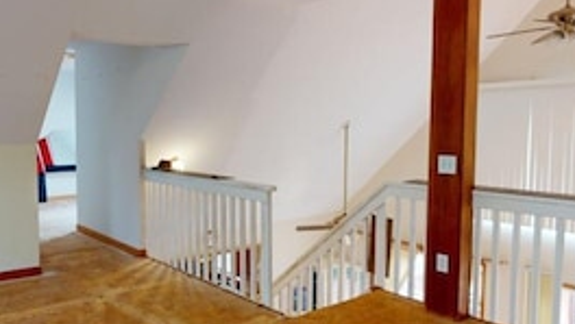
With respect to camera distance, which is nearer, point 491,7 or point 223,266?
point 223,266

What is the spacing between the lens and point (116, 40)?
3724 mm

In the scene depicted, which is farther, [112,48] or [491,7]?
[491,7]

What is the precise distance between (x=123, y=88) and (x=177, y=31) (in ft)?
3.98

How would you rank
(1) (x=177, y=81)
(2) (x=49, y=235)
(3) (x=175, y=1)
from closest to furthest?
(3) (x=175, y=1) < (1) (x=177, y=81) < (2) (x=49, y=235)

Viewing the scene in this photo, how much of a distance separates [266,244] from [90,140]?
9.39ft

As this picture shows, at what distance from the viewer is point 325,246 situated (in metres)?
4.56

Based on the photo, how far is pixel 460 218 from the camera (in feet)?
11.1

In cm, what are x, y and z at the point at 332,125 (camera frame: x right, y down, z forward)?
(50, -49, 684)

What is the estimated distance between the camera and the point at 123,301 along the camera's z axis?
11.8 ft

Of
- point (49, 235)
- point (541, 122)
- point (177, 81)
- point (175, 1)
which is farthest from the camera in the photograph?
point (541, 122)

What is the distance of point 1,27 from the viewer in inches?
122

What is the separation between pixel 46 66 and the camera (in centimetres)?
355

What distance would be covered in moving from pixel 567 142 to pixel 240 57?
4631 millimetres

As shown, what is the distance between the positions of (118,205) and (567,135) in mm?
5625

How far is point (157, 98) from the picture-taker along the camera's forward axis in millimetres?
4492

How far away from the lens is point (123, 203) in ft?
16.7

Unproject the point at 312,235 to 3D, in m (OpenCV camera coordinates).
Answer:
(0.29, 1.17, 8.25)

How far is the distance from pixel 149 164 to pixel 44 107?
1297 mm

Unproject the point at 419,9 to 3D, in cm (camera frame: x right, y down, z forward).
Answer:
(135, -167, 587)

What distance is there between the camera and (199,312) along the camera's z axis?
3.42 m

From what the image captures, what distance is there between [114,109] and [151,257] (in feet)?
5.17

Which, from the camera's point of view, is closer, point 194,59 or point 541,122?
point 194,59
